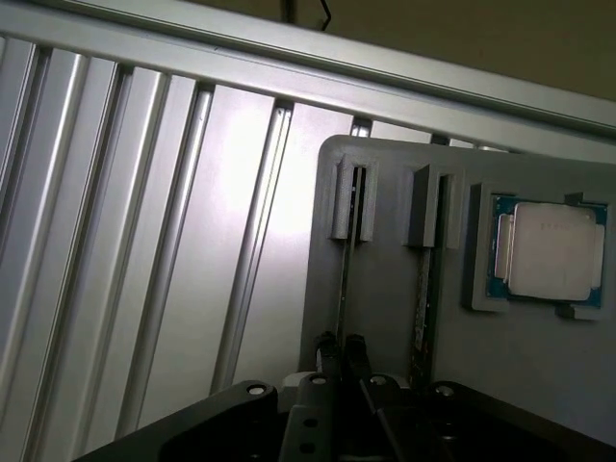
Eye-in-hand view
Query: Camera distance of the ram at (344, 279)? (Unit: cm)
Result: 17.3
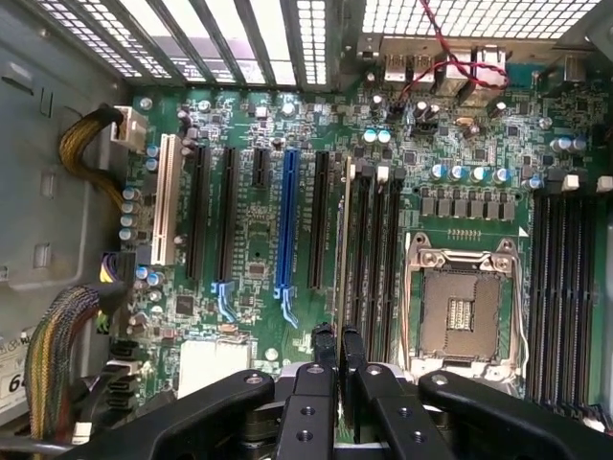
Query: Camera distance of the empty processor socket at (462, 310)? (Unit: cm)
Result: 24.3
